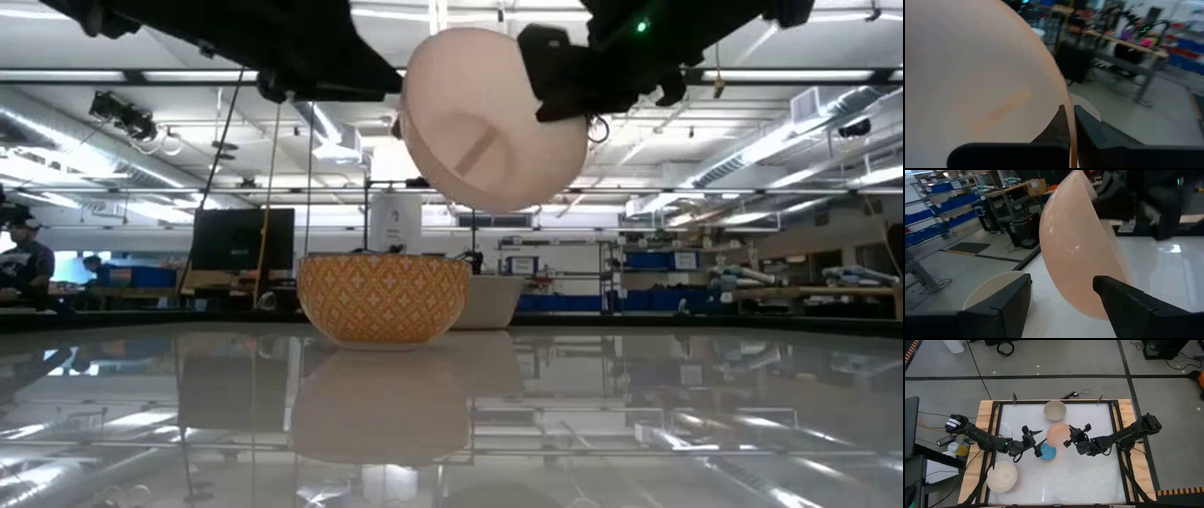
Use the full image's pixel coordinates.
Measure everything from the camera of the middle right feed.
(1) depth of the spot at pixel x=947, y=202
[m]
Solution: 4.638 meters.
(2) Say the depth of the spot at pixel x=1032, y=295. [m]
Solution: 0.420 meters.
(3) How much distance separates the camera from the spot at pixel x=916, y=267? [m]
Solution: 2.132 meters.
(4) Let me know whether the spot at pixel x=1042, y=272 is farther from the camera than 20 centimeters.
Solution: Yep.
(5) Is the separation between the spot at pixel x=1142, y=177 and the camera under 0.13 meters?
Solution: Nope.
